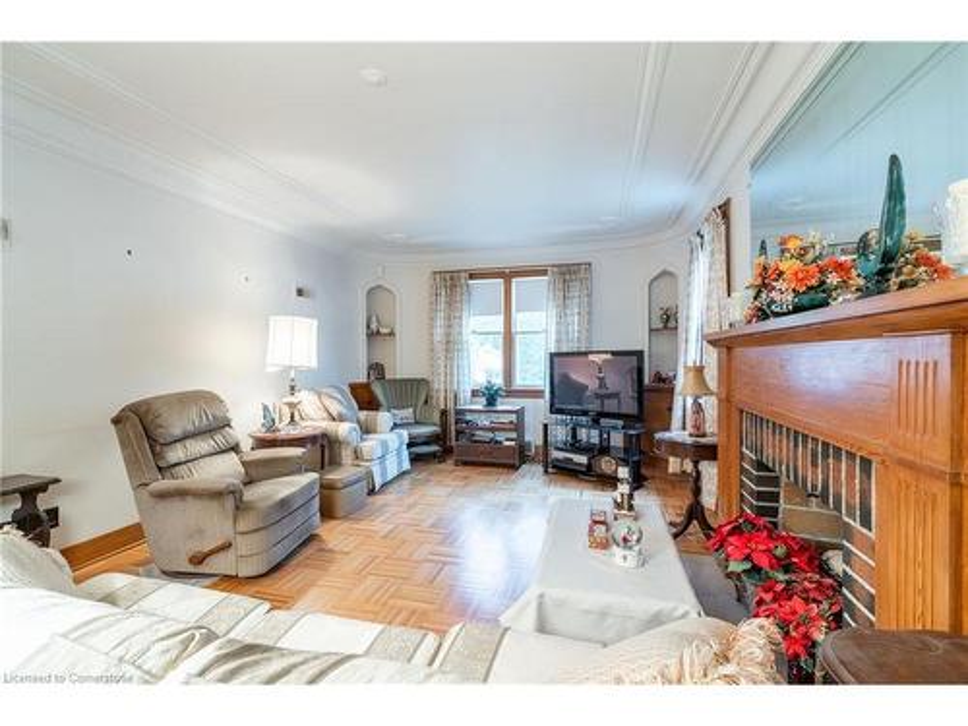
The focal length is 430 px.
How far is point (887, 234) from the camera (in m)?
0.99
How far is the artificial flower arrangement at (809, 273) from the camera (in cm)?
141.3
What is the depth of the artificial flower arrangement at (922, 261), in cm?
99.1
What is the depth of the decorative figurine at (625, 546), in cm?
171.3
